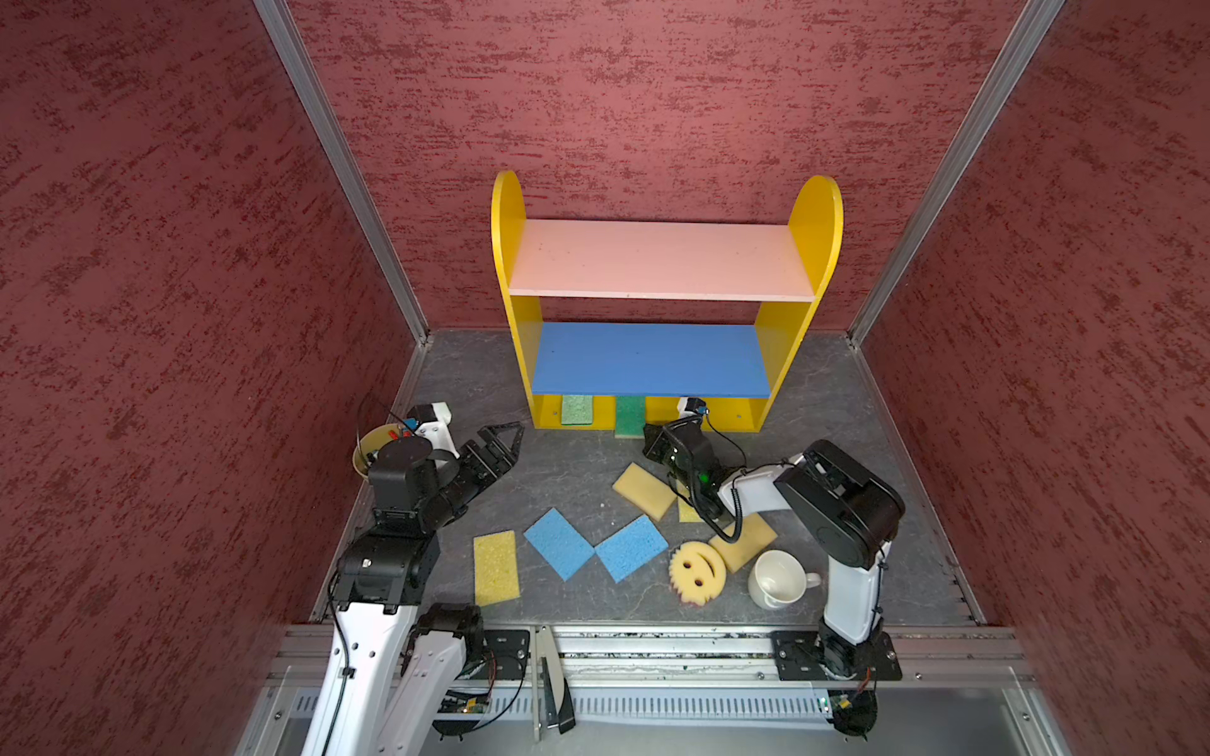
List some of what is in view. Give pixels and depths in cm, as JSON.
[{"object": "green cellulose sponge", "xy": [576, 409], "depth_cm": 103.9}, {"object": "white mug", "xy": [777, 579], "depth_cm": 82.8}, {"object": "smiley face yellow sponge", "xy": [697, 569], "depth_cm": 81.7}]
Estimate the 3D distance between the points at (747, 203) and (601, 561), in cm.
78.8
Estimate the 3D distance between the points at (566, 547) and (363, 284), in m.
0.720
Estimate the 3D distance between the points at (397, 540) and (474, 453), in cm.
14.1
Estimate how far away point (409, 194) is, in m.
0.975
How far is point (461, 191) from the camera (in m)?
0.966
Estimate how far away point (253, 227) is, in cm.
70.1
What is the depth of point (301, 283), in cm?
80.4
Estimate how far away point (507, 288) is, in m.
0.726
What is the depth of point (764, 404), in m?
0.962
